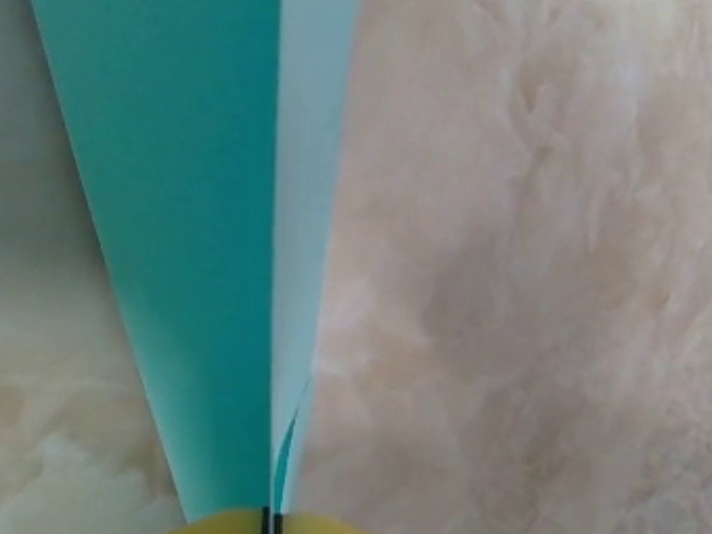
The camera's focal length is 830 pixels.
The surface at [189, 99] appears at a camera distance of 0.125 m.
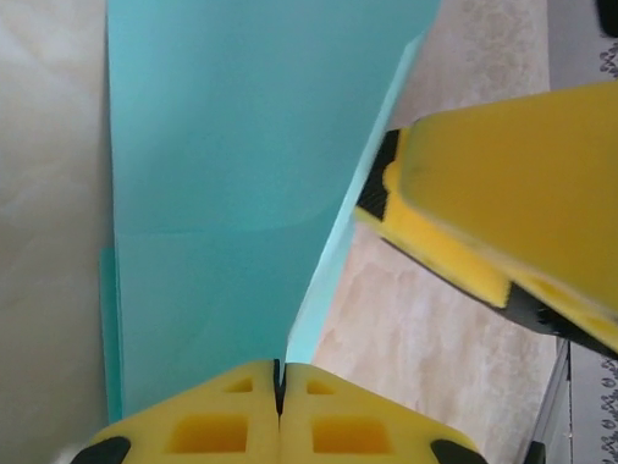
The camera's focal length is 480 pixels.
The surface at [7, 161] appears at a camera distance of 0.076 m.
